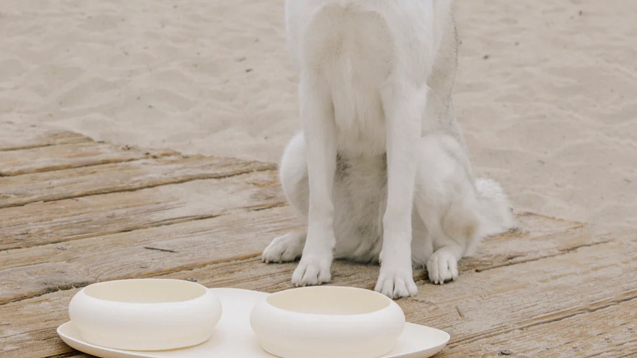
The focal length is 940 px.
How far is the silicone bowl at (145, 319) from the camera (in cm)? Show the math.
Opposite edges: (68, 314), (221, 314)
Physical span: about 35.4 cm
Span in pixels = 221 - 68 = 153 px
Depth = focal length * physical span / span in pixels = 940 * 35.4 / 153 = 217.5 cm
